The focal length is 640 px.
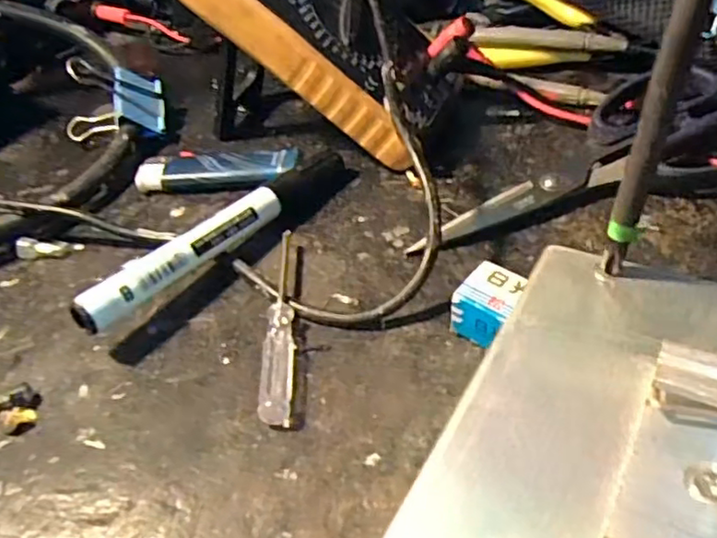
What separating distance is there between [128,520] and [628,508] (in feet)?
0.484

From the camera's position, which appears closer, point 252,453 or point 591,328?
point 591,328

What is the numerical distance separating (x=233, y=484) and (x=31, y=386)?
9.3cm

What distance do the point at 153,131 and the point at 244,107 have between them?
0.055 m

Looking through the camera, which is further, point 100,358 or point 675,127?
point 675,127

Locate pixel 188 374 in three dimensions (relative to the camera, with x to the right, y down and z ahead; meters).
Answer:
(-0.062, 0.038, 0.232)

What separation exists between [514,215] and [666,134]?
3.35 inches

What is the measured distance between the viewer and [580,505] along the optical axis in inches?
4.17

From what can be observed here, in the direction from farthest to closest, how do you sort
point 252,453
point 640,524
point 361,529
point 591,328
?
1. point 252,453
2. point 361,529
3. point 591,328
4. point 640,524

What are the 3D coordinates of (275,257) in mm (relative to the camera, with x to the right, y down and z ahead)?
(-36, -5, 274)

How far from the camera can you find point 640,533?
0.098 meters

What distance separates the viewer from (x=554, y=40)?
358mm

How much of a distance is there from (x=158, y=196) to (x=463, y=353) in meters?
0.180

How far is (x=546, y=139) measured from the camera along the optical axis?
0.325 meters

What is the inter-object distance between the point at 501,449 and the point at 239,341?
0.145 meters

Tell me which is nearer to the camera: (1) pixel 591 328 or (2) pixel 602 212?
(1) pixel 591 328

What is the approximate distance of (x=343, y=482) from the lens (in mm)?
195

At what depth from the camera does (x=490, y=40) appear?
0.371 metres

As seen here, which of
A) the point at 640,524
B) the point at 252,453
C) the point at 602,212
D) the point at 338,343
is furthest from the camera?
the point at 602,212

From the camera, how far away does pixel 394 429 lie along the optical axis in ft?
0.681

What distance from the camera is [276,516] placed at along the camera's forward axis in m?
0.187

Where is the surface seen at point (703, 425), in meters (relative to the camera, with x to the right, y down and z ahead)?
(0.060, 0.027, 0.111)

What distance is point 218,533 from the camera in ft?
0.607
